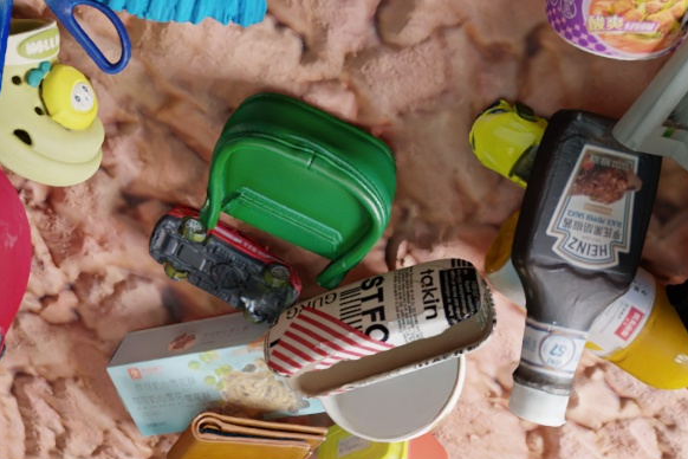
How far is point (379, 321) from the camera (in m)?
0.731
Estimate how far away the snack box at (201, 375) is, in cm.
86.7
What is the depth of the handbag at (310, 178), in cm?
76.1
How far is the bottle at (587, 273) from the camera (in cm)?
68.5
